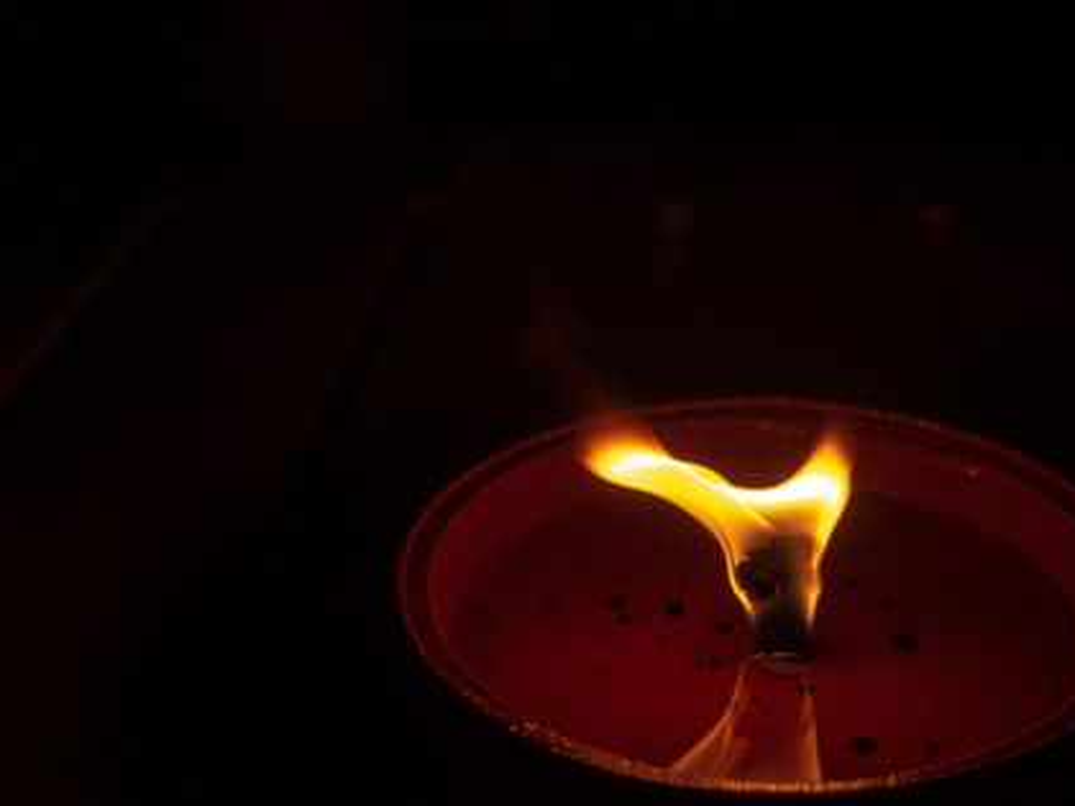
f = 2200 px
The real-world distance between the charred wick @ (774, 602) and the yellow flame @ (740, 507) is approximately 22 mm.
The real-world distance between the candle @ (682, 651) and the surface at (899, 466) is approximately 62 mm.
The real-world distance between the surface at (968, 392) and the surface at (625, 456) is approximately 114 mm.
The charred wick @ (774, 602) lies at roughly 363 mm from the camera.
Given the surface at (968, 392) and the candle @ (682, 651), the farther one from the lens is the surface at (968, 392).
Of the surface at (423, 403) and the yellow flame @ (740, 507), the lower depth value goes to the yellow flame @ (740, 507).
